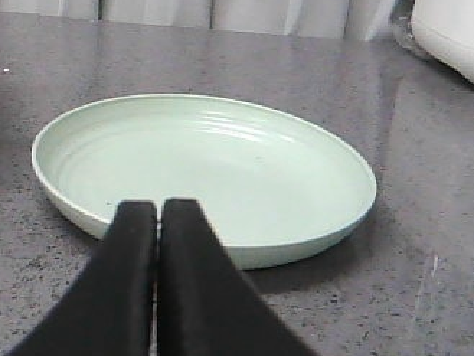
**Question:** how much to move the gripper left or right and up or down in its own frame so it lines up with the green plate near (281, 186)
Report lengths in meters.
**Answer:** In the gripper's frame, pointing the fingers straight at the green plate near (281, 186) calls for a shift of 0.077 meters right and 0.151 meters down.

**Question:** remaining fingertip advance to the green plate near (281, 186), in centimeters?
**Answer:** It's 28.3 centimeters.

